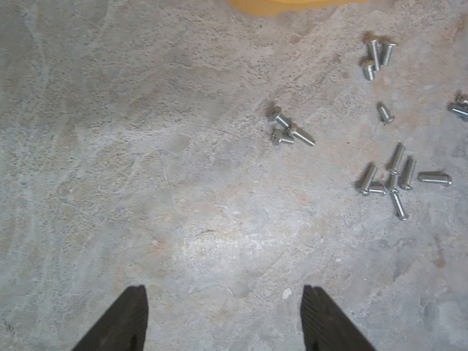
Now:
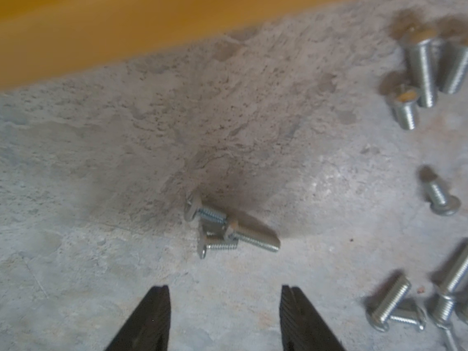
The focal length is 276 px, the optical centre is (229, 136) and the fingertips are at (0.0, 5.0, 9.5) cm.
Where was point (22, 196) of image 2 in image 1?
[174, 109]
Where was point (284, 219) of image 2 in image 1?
[316, 129]
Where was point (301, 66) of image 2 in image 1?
[326, 49]
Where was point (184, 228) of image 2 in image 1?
[263, 134]
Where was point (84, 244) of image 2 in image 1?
[203, 144]
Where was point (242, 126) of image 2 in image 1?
[299, 76]
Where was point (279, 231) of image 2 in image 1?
[313, 136]
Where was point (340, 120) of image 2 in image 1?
[342, 76]
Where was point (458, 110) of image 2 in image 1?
[388, 75]
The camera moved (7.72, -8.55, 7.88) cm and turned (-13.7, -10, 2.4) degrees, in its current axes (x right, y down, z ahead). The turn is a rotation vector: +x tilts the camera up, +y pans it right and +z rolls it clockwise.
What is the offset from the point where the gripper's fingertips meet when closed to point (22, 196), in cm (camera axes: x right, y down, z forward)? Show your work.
In image 1: (174, 109)
Lens distortion: small
With the camera's turn undone = (174, 109) rotated by (13.7, 10, -2.4) degrees = (219, 42)
Parallax in x = 219 - 22 = 197 px
Pixels from centre = 219 - 229 = -10 px
Depth = (focal length × move right - pixels from centre × move ahead) / parallax = (276 × 7.72 - (-10) × 7.88) / 197 = (2130.72 - (-78.8)) / 197 = 2209.52 / 197 = 11.2 cm
Right of the camera = (x - centre x) × depth / focal length = (22 - 229) × 11.2 / 276 = -8.4 cm
Down from the camera = (y - centre y) × depth / focal length = (196 - 136) × 11.2 / 276 = 2.4 cm
From the fingertips = (right, down, depth) - fingertips = (-8.4, 2.4, 11.2) - (0.0, 5.0, 9.5) = (-8.4, -2.6, 1.7) cm
Would the fingertips close on that exact spot? no
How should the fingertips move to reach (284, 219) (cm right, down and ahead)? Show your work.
In image 1: (316, 129)
Lens distortion: small
With the camera's turn undone = (316, 129) rotated by (13.7, 10, -2.4) degrees = (376, 53)
Parallax in y = 53 - 219 = -166 px
Pixels from centre = 53 - 136 = -83 px
Depth = (focal length × move down - pixels from centre × move ahead) / parallax = (276 × (-8.55) - (-83) × 7.88) / (-166) = (-2359.8 - (-654.04)) / (-166) = -1705.76 / (-166) = 10.3 cm
Right of the camera ≈ 2.1 cm
Down from the camera ≈ 2.9 cm
From the fingertips = (right, down, depth) - fingertips = (2.1, 2.9, 10.3) - (0.0, 5.0, 9.5) = (2.1, -2.1, 0.8) cm
Would the fingertips close on that exact spot? no
